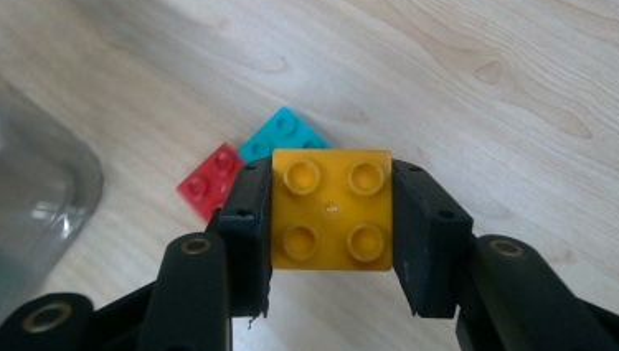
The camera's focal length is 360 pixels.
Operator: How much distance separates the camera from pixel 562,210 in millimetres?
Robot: 179 millimetres
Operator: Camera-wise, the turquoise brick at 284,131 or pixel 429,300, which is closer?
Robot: pixel 429,300
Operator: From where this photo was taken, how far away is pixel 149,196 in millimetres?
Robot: 179 millimetres
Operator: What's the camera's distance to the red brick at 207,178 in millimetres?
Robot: 161 millimetres
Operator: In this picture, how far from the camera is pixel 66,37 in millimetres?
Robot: 192 millimetres
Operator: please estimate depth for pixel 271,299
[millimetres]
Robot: 171 millimetres
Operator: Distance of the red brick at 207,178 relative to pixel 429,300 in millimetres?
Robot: 112 millimetres
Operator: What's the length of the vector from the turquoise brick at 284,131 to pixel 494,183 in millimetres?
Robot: 107 millimetres
